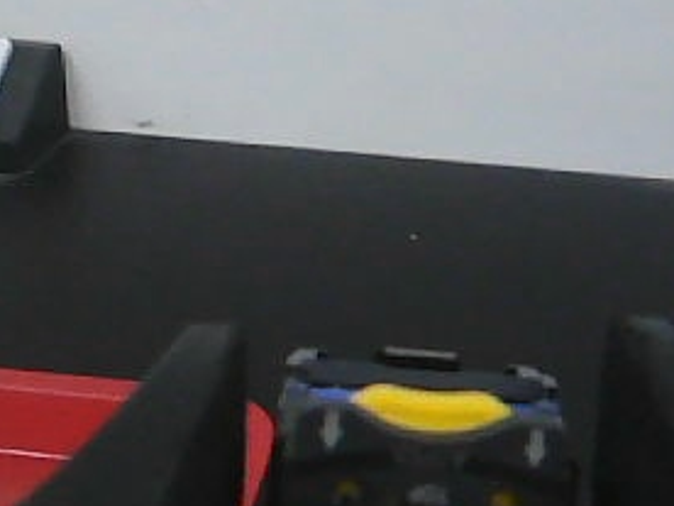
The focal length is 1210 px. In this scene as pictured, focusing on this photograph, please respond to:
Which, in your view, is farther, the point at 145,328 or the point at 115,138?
the point at 115,138

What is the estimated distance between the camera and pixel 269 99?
0.91m

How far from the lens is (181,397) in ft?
0.33

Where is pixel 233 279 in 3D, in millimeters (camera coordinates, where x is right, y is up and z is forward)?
(-62, -16, 738)

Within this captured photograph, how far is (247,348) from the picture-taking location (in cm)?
67.2

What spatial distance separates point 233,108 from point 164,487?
2.750 feet

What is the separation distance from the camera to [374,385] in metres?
0.12

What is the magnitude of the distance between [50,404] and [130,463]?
507 millimetres

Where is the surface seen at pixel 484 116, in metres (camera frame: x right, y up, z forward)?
(0.109, 0.100, 0.881)

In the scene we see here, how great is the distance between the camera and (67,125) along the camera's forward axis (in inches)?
36.77

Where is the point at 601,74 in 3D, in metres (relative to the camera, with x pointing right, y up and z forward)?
(0.190, 0.127, 0.850)

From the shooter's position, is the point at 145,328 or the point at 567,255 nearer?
the point at 145,328

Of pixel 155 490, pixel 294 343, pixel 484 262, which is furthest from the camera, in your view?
pixel 484 262

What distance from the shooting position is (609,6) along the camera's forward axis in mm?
824

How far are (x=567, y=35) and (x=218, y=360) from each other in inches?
30.31

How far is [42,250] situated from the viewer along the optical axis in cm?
77.0

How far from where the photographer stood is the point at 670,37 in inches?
32.56

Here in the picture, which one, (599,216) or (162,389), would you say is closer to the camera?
(162,389)

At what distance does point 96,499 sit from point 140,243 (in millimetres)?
699

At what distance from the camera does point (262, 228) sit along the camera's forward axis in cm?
79.9

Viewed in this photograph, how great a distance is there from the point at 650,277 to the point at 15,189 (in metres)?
0.43

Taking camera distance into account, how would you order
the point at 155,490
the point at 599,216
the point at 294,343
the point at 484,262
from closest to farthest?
the point at 155,490, the point at 294,343, the point at 484,262, the point at 599,216

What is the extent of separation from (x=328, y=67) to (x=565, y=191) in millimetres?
196
